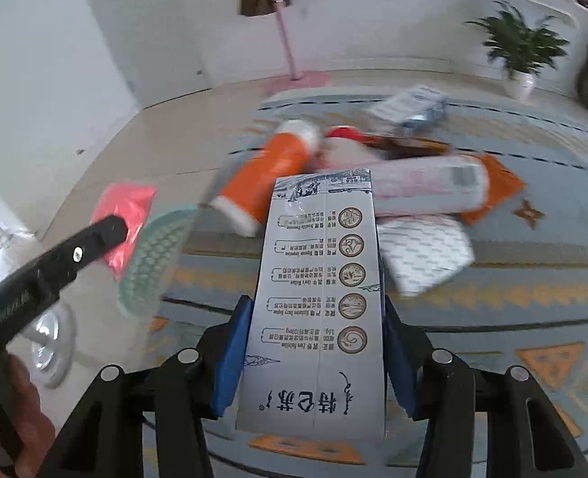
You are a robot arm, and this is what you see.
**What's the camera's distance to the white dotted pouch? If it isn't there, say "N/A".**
20.0 cm.

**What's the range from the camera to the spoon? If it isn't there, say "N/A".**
N/A

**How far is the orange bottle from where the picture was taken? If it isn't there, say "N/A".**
25.2 cm.

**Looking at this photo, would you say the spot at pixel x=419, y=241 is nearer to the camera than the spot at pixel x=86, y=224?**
Yes.

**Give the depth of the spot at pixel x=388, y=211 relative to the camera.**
21.5 cm.

